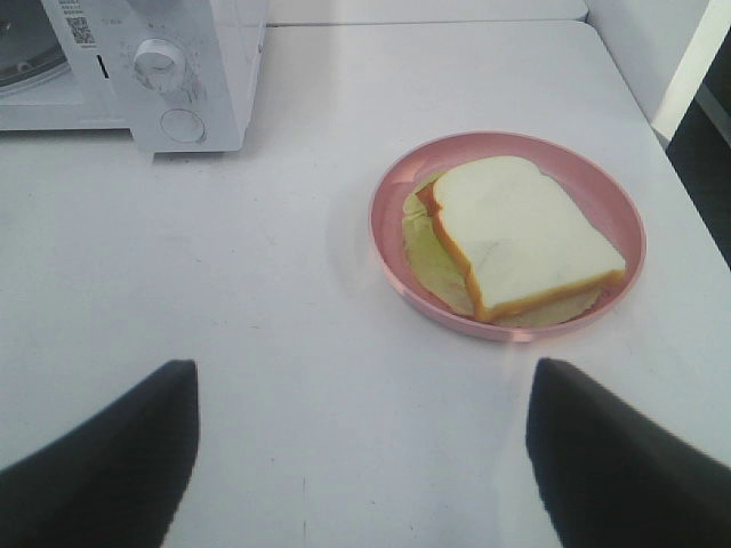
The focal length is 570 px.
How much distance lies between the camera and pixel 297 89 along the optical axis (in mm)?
606

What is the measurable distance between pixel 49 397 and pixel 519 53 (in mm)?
566

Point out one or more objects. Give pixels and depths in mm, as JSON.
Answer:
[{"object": "sandwich", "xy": [520, 234], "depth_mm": 405}, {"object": "pink plate", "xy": [393, 247], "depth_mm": 449}]

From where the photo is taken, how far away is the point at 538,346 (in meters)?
0.404

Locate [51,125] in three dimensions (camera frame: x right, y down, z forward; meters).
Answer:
(-0.282, -0.114, 0.519)

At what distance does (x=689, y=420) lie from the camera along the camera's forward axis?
369mm

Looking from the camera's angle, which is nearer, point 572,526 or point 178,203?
point 572,526

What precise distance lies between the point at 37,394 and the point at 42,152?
0.856 ft

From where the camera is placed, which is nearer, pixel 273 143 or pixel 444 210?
pixel 444 210

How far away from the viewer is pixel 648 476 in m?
0.078

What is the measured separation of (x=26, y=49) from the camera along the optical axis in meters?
0.543

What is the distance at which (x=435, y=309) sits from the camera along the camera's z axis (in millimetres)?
390

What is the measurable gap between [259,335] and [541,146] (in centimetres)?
28.9

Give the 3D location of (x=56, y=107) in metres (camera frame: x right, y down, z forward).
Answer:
(-0.265, -0.124, 0.495)

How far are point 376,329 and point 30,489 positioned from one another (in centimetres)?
34.8

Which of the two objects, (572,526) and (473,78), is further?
(473,78)

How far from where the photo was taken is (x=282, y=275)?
1.465 feet

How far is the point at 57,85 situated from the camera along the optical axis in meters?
0.522
